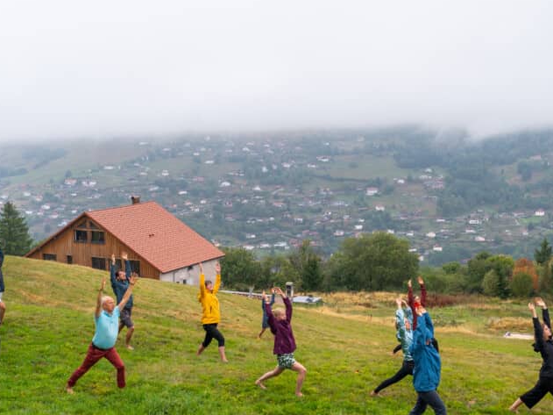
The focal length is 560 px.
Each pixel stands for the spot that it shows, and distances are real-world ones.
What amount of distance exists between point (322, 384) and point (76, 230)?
50954 millimetres

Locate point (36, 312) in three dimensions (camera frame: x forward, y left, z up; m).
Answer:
(21.22, 8.48, -3.78)

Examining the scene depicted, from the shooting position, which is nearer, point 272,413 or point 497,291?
point 272,413

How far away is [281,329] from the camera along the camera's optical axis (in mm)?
13114

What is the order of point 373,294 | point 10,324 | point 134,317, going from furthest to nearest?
1. point 373,294
2. point 134,317
3. point 10,324

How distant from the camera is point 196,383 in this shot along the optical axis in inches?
570

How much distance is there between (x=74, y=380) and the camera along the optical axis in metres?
13.6

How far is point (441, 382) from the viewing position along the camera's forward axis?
14731mm

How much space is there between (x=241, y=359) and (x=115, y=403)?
15.4ft

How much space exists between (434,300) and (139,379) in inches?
2339

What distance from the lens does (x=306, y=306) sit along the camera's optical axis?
50.6 meters

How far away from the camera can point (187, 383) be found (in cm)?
1443

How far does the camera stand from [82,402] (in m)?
13.2

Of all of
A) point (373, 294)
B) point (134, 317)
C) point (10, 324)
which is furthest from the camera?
point (373, 294)

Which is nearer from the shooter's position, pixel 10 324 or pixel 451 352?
pixel 10 324

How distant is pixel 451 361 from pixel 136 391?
10660mm

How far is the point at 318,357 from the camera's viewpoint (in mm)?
17653

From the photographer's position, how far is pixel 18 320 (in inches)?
773

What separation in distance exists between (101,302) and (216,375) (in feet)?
13.1

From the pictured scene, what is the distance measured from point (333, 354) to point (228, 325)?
682cm

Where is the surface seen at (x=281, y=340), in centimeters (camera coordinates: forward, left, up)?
(1310, -14, -310)

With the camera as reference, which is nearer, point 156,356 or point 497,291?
point 156,356

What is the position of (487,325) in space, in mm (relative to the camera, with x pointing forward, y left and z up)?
(44653, -17399, -9704)
